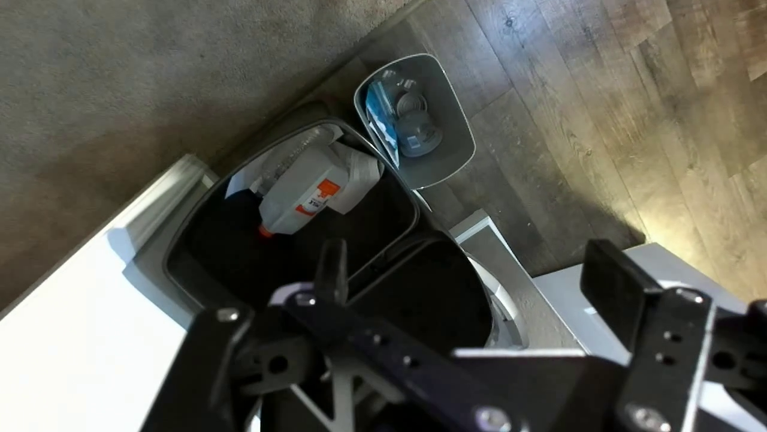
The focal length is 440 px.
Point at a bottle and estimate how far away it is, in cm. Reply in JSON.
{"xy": [315, 177], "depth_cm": 98.5}
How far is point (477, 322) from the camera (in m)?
0.567
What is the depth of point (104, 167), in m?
1.181
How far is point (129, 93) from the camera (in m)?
1.116
